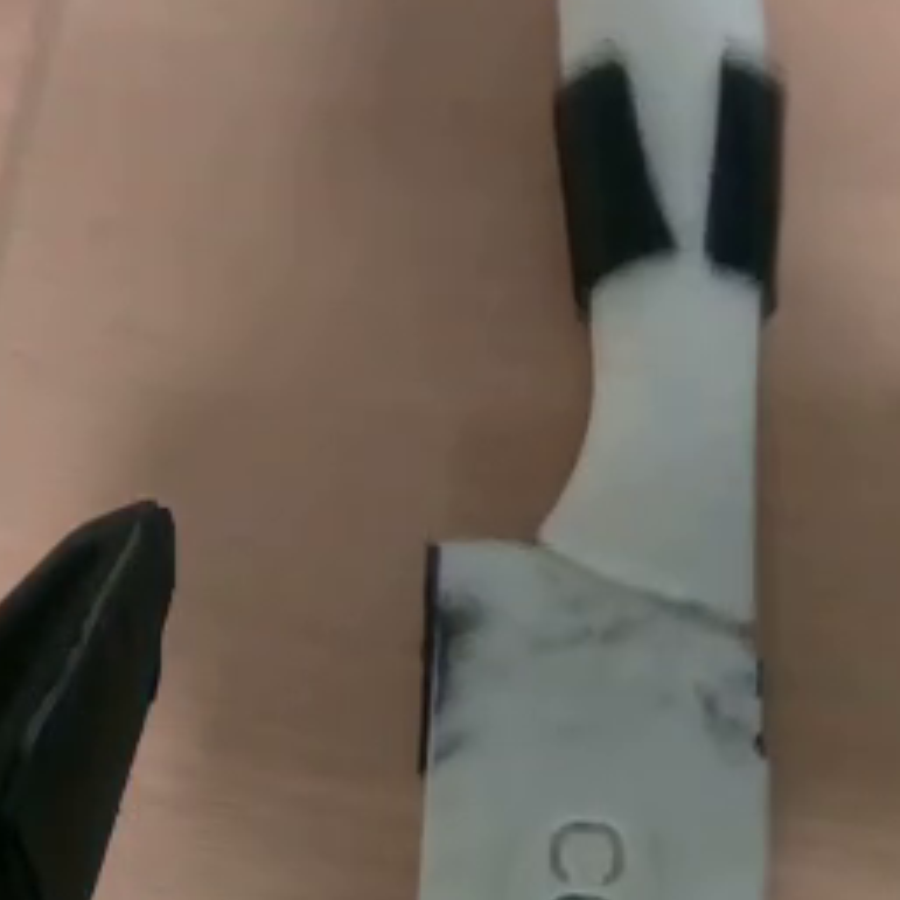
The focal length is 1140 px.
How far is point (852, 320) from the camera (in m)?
0.16
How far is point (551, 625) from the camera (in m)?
0.14
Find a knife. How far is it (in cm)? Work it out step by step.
Position in the image: (590, 894)
Edges: (471, 541), (751, 552)
Size in pixels = √((751 − 471)² + (552 − 541)²) = 280 px
Actual size ≈ 3.5 cm
Depth = focal length × actual size / size in pixels = 1140 × 3.5 / 280 = 14.2 cm
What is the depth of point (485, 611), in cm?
14.0
